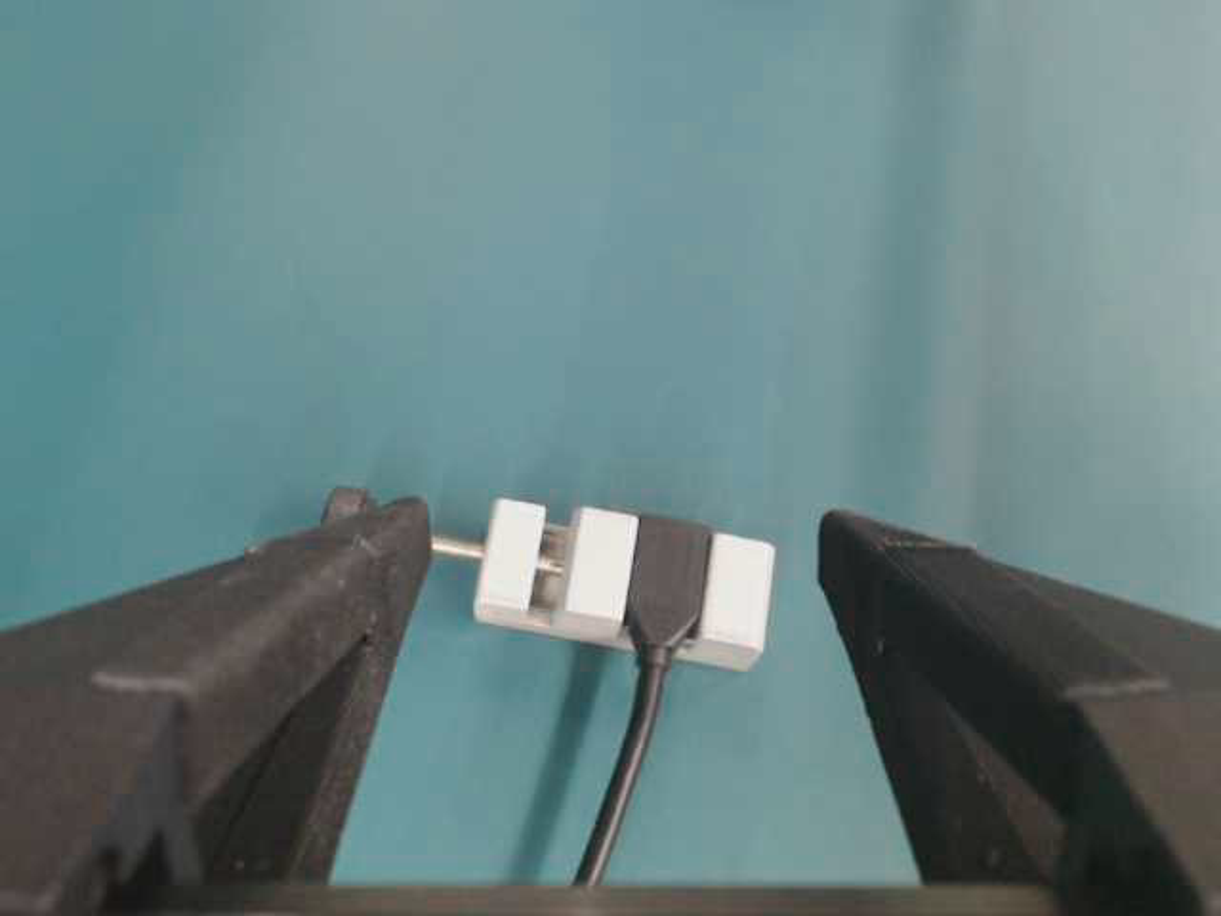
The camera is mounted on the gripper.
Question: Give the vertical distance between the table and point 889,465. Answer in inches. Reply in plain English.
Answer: Point 889,465 is 0.0 in above the table.

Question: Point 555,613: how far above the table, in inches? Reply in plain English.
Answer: Measured up from the table, point 555,613 is at 0.8 in.

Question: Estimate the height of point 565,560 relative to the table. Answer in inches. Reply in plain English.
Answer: Measured up from the table, point 565,560 is at 0.8 in.

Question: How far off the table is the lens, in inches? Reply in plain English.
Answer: The camera is 11.2 in above the table.

